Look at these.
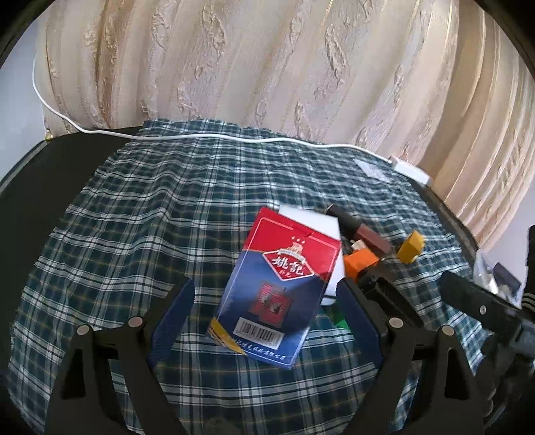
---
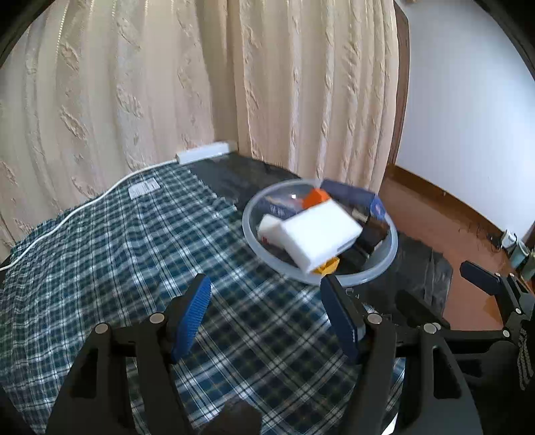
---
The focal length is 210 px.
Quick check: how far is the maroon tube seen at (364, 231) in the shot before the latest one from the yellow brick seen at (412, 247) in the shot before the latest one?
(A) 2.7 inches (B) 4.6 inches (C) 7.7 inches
A

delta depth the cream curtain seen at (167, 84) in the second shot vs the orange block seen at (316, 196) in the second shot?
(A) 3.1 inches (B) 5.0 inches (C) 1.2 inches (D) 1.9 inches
B

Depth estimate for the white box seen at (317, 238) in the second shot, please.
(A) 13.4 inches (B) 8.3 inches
B

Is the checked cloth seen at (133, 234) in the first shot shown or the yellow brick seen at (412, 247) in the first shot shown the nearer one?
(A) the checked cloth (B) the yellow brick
A

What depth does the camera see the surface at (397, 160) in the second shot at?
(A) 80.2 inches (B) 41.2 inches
A

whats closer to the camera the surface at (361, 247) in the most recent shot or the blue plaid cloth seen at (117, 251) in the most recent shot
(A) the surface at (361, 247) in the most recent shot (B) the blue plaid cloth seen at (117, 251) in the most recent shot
A

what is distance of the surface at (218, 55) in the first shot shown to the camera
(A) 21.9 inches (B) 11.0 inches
B

